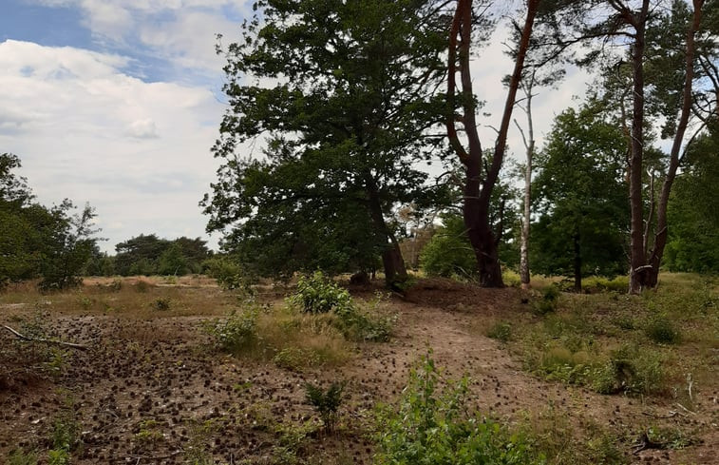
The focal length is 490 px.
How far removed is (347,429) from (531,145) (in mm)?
19605

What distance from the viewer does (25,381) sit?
5918 mm

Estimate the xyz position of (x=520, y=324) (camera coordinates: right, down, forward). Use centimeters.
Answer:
(394, 225, 1184)

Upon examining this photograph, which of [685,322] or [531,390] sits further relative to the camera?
[685,322]

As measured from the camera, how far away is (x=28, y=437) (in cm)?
462

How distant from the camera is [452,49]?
16.2 metres

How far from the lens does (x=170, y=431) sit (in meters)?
4.99

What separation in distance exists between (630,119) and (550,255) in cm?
752

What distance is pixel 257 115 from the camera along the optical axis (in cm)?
1541

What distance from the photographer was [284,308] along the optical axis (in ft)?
35.1

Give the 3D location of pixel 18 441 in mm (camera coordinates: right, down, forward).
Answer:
(-3174, 1945, 4516)

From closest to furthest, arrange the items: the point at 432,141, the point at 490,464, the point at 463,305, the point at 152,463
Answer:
the point at 490,464 → the point at 152,463 → the point at 463,305 → the point at 432,141

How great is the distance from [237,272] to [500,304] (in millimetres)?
9650

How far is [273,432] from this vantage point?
5.09 meters

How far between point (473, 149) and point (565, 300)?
5923mm

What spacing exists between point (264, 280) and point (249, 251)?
5550 millimetres

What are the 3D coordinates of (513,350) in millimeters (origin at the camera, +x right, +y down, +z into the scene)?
(2974, 2276, 9375)

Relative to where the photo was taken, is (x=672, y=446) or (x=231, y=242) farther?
(x=231, y=242)

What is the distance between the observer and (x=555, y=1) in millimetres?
16125

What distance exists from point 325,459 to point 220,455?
97 centimetres

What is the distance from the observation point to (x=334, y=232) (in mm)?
14562

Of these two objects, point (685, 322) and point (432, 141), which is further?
point (432, 141)

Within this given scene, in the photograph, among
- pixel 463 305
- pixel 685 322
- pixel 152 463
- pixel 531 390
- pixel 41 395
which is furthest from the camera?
pixel 463 305
